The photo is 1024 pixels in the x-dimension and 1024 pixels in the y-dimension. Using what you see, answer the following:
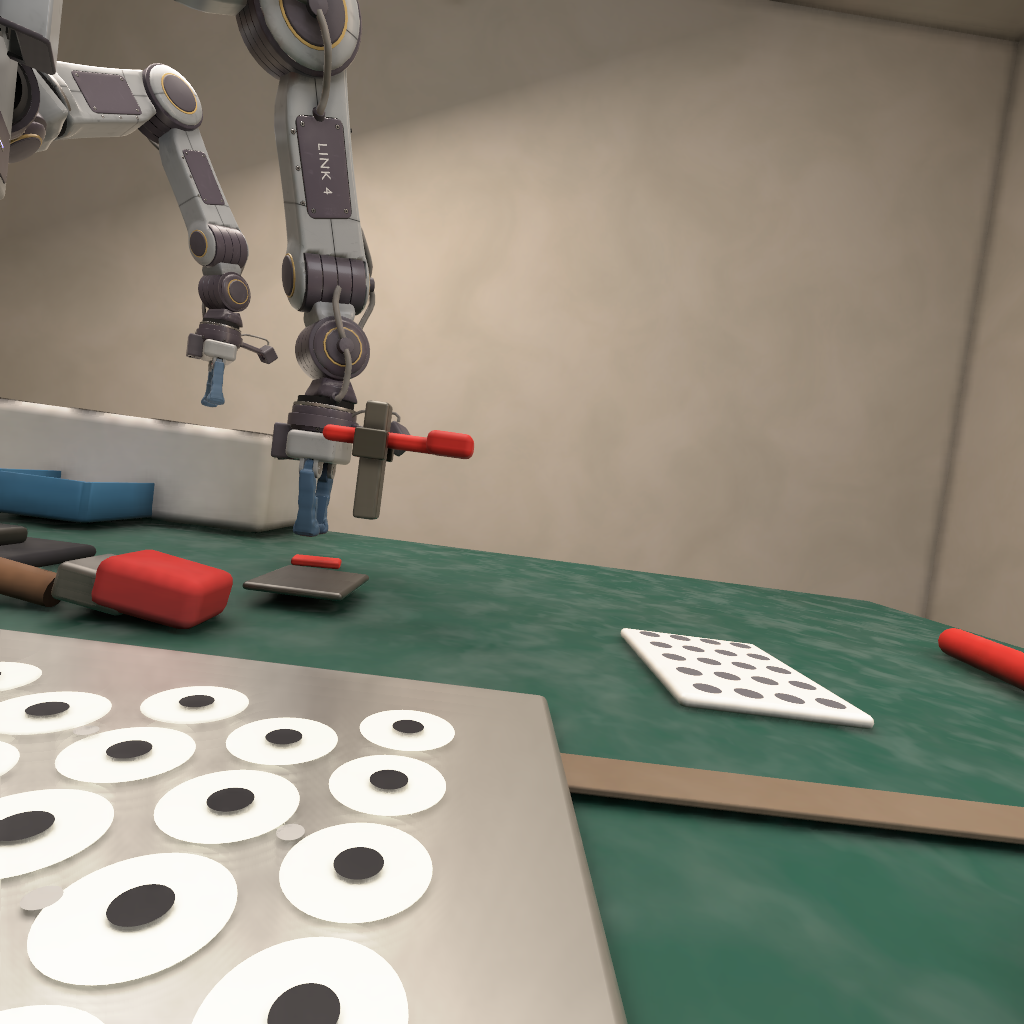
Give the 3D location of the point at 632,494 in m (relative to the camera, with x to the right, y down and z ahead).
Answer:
(0.408, -0.059, 1.939)

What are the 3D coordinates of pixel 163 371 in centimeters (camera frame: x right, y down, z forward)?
(-114.0, -46.0, 187.4)

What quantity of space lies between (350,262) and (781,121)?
2001mm

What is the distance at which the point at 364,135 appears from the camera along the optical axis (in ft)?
6.11

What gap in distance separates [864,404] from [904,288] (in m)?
0.41

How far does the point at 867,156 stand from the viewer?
1914 millimetres

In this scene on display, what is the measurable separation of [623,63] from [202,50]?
4.454 ft

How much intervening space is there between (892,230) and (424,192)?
1.57 m

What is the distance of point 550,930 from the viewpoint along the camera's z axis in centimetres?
12.8

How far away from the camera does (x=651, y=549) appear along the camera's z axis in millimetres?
1949

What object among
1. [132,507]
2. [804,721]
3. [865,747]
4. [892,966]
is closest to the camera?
[892,966]

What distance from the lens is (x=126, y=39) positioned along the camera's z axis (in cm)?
182.7

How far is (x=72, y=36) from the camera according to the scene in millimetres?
1821

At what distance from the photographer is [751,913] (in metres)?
0.15

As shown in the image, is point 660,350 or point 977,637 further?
point 660,350

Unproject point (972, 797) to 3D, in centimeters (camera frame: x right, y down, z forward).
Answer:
(19.8, 12.3, 24.7)

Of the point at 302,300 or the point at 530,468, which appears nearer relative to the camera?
the point at 302,300

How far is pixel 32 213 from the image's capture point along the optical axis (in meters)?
1.84

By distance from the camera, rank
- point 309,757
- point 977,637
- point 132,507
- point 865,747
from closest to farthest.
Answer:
point 309,757, point 865,747, point 977,637, point 132,507

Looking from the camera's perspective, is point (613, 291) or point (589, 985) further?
point (613, 291)

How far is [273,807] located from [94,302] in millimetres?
2265

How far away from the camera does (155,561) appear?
0.34m
